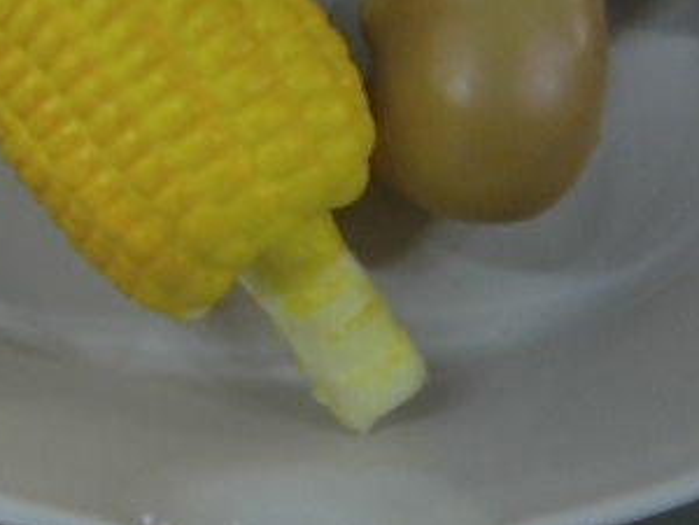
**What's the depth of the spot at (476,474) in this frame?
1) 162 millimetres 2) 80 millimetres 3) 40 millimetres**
1)

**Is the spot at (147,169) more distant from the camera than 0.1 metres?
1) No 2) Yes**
2)

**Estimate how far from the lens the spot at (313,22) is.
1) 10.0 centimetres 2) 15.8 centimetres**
2)

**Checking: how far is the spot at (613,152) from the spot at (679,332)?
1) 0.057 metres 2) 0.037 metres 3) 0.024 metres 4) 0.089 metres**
2)

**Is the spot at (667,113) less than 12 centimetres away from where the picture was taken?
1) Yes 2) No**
2)

